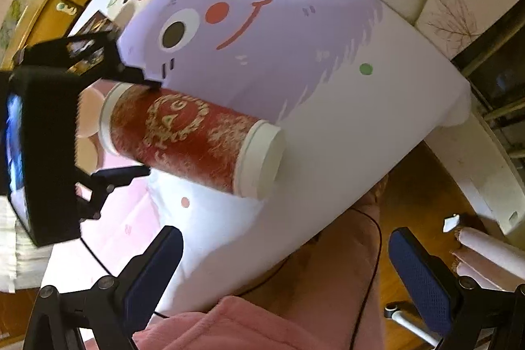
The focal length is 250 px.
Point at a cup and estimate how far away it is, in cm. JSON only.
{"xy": [189, 132], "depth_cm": 19.2}
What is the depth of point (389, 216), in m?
0.890
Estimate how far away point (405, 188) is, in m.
0.875
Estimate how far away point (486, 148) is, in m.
0.516
